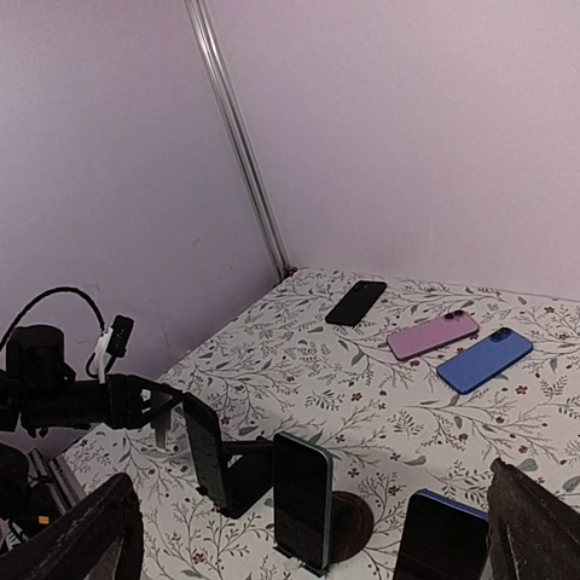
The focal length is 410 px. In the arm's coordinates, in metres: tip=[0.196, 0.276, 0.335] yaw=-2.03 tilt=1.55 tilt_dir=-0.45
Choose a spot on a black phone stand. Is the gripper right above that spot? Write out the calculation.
Black phone stand: pixel (351, 512)
Spot straight below the gripper: below the picture
Error right in the picture ~ -0.049 m
Error up in the picture ~ 0.191 m
Picture right, in the arm's axes = (cos(yaw), sin(yaw)) = (cos(-2.03), sin(-2.03)) = (-0.443, -0.896)
Picture up, in the arm's axes = (-sin(yaw), cos(yaw)) = (0.896, -0.443)
Move = error right * picture right + error up * picture up = -0.049 * (-0.443, -0.896) + 0.191 * (0.896, -0.443) = (0.193, -0.041) m
New position = tip + move = (0.196, 0.276) + (0.193, -0.041) = (0.389, 0.235) m
Length of the move = sqrt(0.193**2 + (-0.041)**2) = 0.197 m
Lined up (within 0.02 m)? 0.197 >= 0.02, so no
